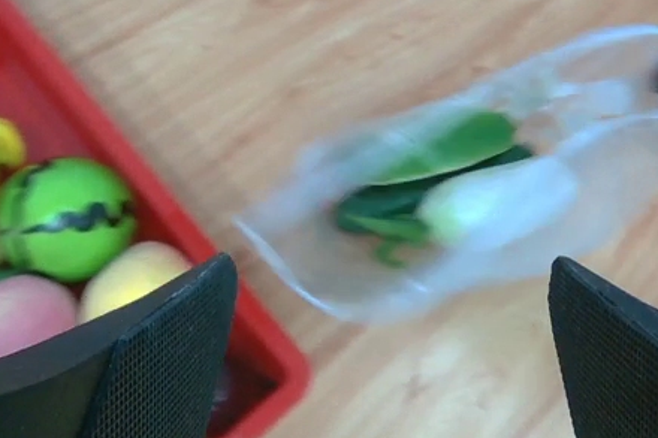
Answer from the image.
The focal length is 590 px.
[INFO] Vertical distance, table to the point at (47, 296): 2.7 inches
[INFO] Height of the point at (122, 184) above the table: 2.3 inches
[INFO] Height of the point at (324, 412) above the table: 0.0 inches
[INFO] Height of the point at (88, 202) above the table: 3.2 inches
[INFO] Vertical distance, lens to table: 17.5 inches
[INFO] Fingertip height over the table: 11.8 inches
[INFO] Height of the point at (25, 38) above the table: 3.1 inches
